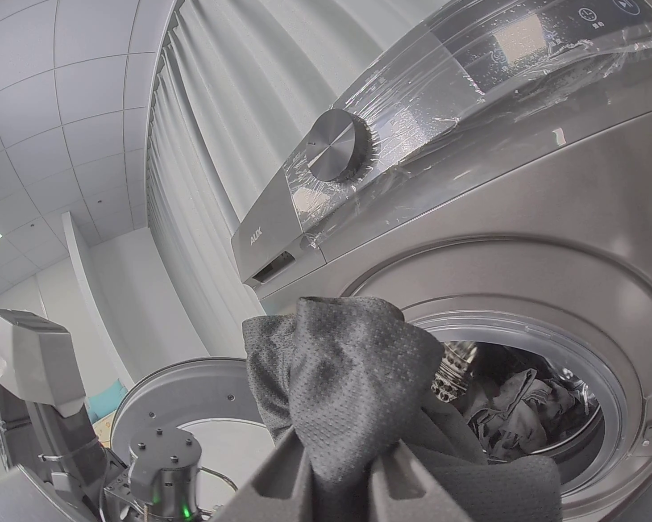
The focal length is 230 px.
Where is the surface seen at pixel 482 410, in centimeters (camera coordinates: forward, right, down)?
(31.1, 28.2, 26.2)

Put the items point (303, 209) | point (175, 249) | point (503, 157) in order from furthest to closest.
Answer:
point (175, 249)
point (303, 209)
point (503, 157)

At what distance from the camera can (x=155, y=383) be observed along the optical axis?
0.847ft

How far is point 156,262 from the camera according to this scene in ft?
11.559

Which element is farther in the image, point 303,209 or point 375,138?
point 303,209

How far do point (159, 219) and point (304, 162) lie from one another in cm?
336.1

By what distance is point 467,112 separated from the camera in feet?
0.366

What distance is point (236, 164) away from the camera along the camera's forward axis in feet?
3.450

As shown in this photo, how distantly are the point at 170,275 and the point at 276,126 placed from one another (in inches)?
145.14

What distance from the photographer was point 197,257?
6.269ft

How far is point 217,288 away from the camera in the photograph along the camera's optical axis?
6.005 feet

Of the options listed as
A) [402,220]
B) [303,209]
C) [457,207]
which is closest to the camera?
[457,207]

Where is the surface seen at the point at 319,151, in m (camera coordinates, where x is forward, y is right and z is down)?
(0.188, -0.006, -0.093)

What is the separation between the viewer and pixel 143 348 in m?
2.904

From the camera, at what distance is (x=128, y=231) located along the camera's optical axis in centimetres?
345.0

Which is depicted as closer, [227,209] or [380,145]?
[380,145]

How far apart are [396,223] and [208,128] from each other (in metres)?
1.351

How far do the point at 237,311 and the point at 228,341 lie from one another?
769 millimetres

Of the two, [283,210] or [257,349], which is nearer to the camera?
[257,349]

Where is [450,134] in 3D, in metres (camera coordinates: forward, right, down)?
(0.124, 0.075, -0.080)

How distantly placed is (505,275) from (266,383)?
6.60 inches

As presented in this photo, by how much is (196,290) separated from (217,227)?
1358mm

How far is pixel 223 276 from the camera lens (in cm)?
161.8
